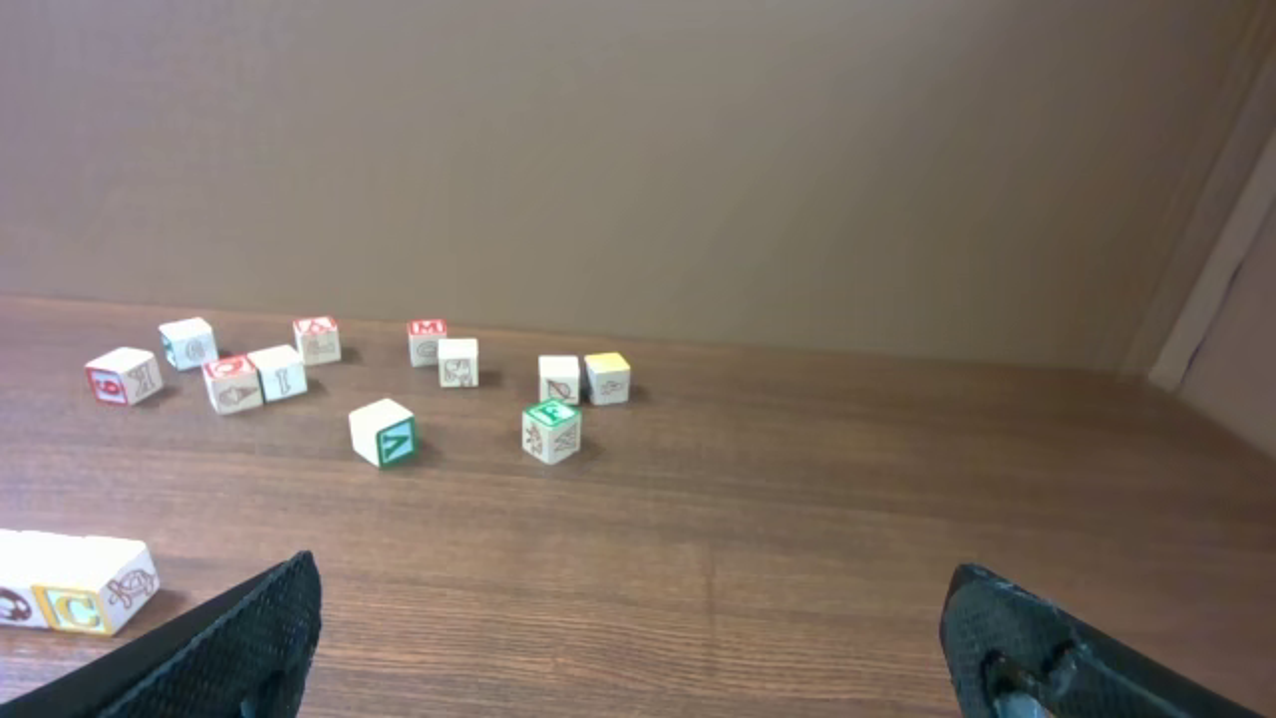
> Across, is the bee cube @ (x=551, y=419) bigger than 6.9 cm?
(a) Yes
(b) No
b
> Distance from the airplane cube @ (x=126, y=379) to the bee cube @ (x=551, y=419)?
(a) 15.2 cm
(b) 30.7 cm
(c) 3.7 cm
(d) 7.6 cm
b
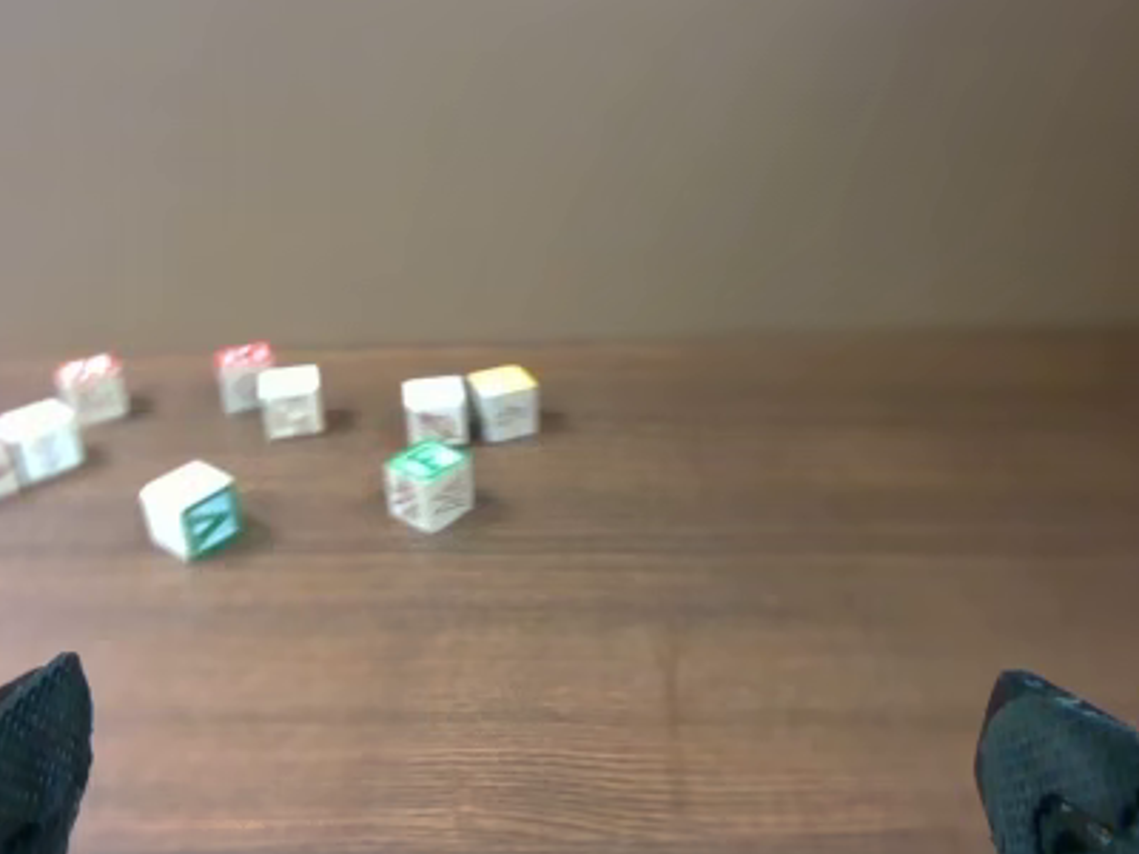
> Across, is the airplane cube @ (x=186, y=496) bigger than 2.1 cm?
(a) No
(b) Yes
b
